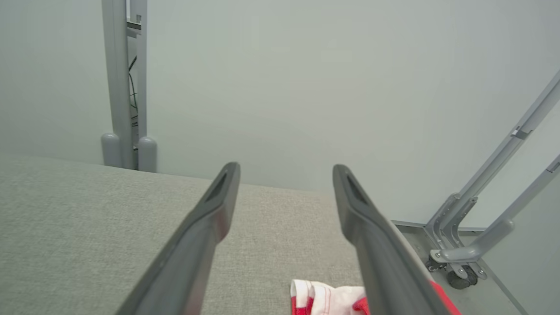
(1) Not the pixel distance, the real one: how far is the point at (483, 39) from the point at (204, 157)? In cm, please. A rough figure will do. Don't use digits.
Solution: Sixty-nine centimetres.
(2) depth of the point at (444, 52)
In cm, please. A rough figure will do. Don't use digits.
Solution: Fifty centimetres.
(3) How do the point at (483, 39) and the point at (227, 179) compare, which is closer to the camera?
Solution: The point at (227, 179).
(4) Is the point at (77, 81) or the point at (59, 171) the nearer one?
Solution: The point at (59, 171).
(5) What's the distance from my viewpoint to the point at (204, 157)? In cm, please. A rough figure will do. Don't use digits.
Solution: Sixty centimetres.
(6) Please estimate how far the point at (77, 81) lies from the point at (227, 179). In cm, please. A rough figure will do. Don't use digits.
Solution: Fifty-seven centimetres.
